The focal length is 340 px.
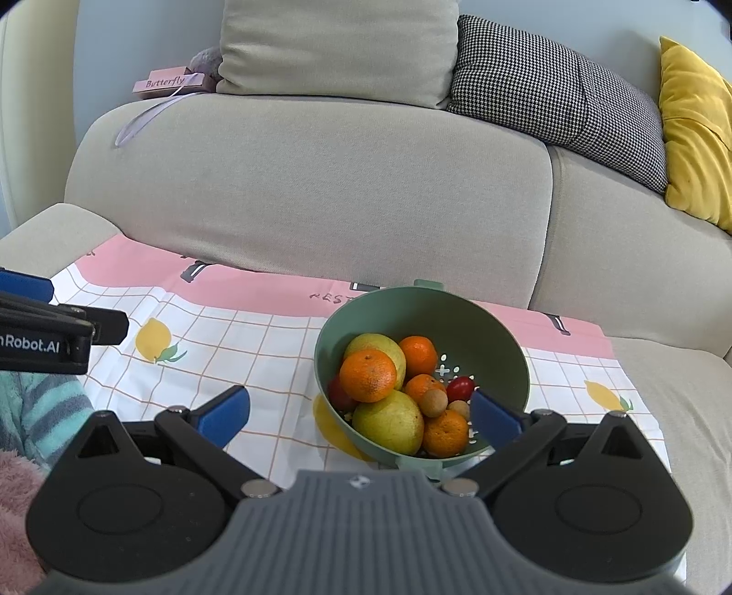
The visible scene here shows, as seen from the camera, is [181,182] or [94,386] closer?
[94,386]

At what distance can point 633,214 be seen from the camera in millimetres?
469

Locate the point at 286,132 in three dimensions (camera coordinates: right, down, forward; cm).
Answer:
(-12.6, -26.9, 46.6)

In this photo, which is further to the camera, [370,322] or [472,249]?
[472,249]

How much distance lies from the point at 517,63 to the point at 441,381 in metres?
0.532

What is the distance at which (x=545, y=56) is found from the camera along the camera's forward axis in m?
0.425

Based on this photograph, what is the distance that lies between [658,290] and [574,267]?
23.1cm

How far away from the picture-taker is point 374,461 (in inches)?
10.83

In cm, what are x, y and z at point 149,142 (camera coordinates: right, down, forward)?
(-39.5, -29.7, 46.9)

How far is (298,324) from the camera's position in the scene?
409mm

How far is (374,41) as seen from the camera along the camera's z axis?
424 millimetres

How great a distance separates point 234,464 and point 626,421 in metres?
0.099

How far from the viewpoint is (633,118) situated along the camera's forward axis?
0.424 meters

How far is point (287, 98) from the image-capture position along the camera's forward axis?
47.2 cm

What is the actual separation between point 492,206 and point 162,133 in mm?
577

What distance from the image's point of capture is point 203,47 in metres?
0.503

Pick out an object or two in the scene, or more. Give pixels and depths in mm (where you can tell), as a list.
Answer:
- striped teal fabric (41,412)
- red fruit (460,388): 333 mm
- green colander bowl (494,334): 328 mm
- checked cloth (256,339): 382 mm
- beige sofa backrest (320,192): 483 mm

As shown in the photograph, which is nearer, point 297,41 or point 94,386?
point 94,386
